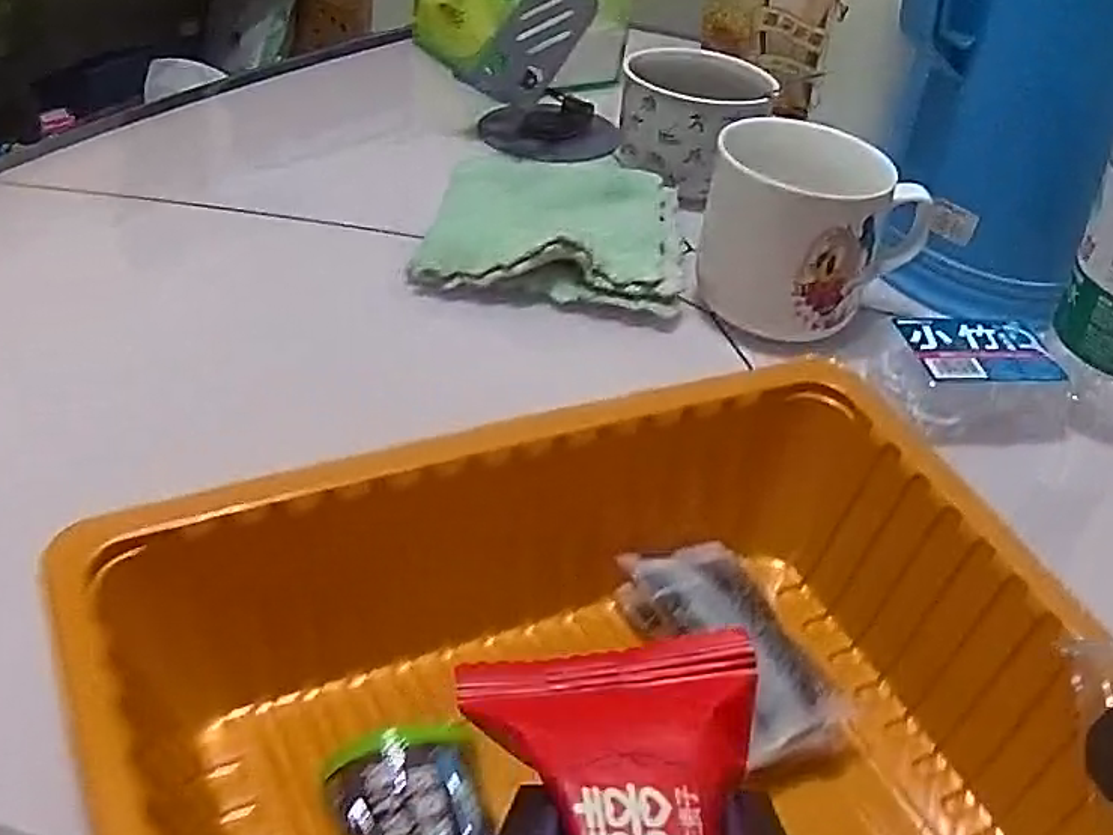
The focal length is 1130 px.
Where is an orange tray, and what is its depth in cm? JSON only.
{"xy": [238, 629], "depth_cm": 31.6}
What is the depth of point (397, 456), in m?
0.326
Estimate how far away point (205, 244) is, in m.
0.522
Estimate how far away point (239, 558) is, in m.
0.306
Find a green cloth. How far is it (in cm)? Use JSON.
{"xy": [581, 236], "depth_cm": 50.2}
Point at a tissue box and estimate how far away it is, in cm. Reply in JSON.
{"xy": [464, 5], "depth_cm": 68.6}
